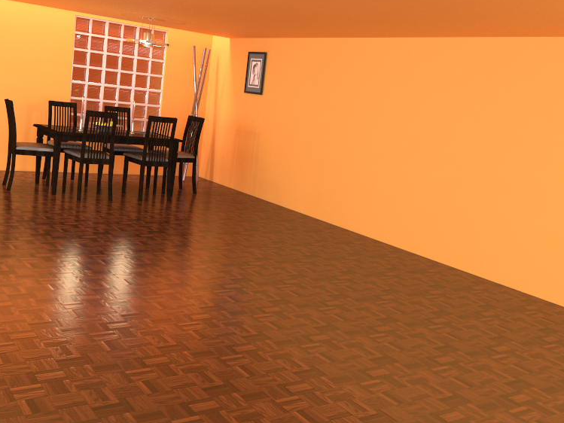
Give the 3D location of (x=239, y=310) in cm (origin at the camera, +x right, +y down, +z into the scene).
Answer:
(-22, 51, 348)

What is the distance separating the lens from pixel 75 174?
7.42 metres

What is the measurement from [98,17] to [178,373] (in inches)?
223

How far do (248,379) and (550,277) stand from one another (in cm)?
256

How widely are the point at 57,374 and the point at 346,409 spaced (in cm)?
108

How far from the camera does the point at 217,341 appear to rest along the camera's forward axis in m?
3.03

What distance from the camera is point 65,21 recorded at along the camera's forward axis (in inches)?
281

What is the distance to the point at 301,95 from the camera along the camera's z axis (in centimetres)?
662

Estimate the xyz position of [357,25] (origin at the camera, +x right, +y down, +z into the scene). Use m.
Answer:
(0.57, -1.42, 5.05)

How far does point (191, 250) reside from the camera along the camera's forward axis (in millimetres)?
4631

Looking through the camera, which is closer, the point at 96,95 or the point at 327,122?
the point at 327,122

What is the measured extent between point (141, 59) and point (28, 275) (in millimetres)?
4549

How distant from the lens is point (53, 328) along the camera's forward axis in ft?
9.71

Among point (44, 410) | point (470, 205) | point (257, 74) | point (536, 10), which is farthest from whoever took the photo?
point (257, 74)

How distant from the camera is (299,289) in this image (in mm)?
3992

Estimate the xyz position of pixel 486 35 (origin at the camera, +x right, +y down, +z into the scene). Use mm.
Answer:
(1452, -1251, 4698)

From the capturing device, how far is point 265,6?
4.57 meters

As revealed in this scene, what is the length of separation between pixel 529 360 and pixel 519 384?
1.13ft

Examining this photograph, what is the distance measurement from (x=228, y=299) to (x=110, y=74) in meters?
4.69

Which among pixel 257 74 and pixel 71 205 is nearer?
pixel 71 205

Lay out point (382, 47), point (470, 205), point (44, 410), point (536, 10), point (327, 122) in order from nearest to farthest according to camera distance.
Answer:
point (44, 410) → point (536, 10) → point (470, 205) → point (382, 47) → point (327, 122)

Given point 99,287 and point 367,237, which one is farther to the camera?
point 367,237

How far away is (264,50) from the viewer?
7.17 meters
